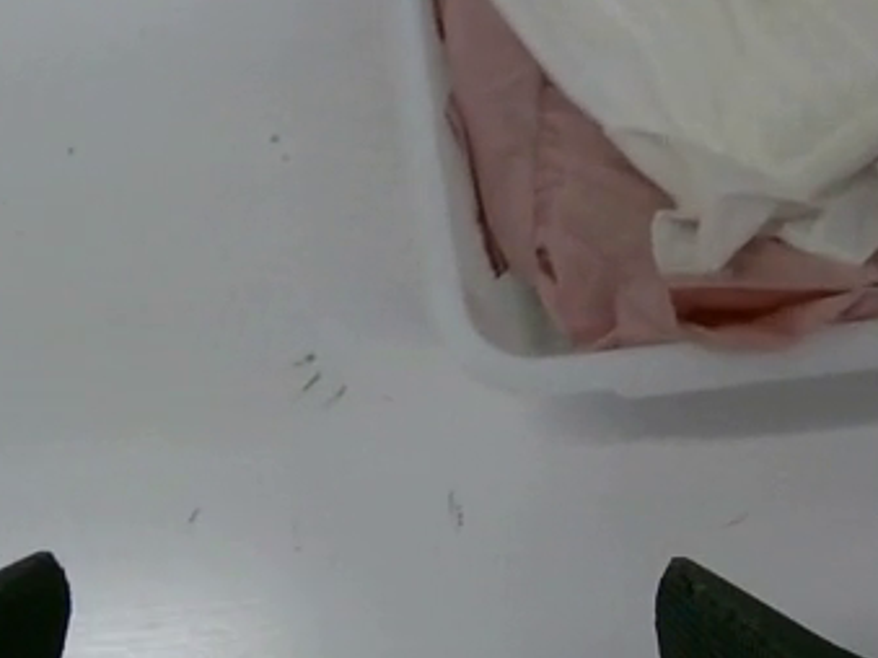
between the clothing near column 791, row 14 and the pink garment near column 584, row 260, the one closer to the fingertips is the pink garment.
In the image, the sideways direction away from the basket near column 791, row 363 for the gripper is left.
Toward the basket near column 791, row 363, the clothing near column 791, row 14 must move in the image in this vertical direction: down.
